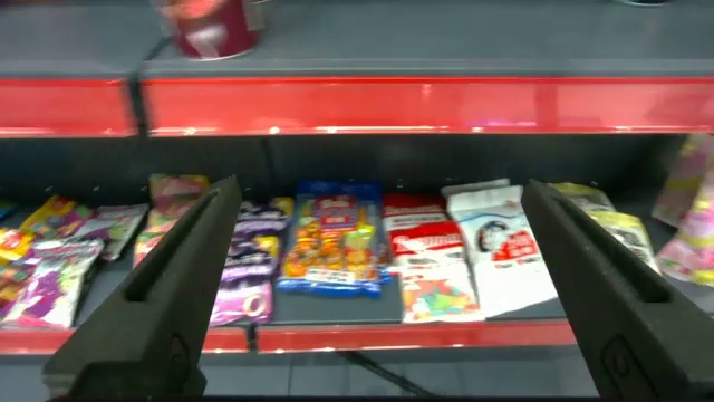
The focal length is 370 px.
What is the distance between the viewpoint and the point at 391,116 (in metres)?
0.264

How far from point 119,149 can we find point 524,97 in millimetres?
682

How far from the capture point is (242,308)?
553 millimetres

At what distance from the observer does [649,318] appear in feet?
0.239

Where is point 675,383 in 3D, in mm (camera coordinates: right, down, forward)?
(56, 31, 65)

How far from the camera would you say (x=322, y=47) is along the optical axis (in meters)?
0.281

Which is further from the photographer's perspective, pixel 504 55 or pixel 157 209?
pixel 157 209

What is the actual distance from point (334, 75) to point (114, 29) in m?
0.210

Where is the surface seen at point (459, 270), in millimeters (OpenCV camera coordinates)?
(161, 102, 588)

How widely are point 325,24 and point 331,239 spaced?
0.369 m

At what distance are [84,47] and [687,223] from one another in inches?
31.51

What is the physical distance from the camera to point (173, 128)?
0.262 metres

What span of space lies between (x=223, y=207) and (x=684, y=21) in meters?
0.434

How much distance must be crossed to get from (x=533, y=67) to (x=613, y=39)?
101 mm

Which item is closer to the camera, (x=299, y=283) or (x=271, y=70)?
(x=271, y=70)

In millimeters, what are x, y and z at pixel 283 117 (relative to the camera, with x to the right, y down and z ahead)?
(-53, -64, 262)

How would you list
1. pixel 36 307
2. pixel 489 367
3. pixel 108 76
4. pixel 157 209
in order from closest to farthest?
pixel 108 76, pixel 36 307, pixel 157 209, pixel 489 367

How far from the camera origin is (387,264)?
0.612 meters

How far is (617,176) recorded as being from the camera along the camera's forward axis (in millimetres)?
742

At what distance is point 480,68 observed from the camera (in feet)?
0.849

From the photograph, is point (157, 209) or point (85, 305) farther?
point (157, 209)

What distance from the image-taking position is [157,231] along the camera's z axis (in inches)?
24.92

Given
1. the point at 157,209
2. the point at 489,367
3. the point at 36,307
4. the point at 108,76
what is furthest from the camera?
the point at 489,367
